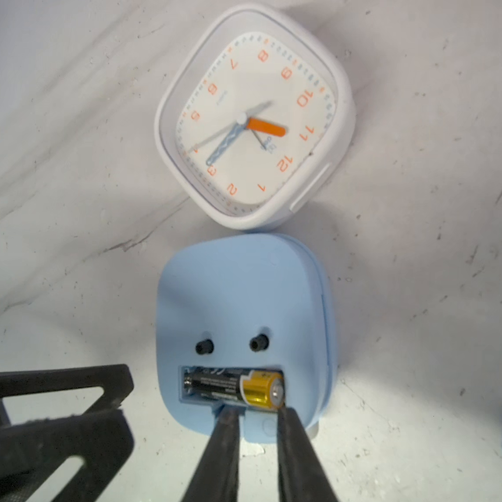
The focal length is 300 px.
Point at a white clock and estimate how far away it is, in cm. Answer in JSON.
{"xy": [256, 108], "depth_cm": 15.2}
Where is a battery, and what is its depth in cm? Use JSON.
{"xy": [253, 388], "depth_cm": 12.5}
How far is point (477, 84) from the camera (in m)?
0.139
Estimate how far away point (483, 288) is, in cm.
13.1
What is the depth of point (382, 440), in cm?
14.3
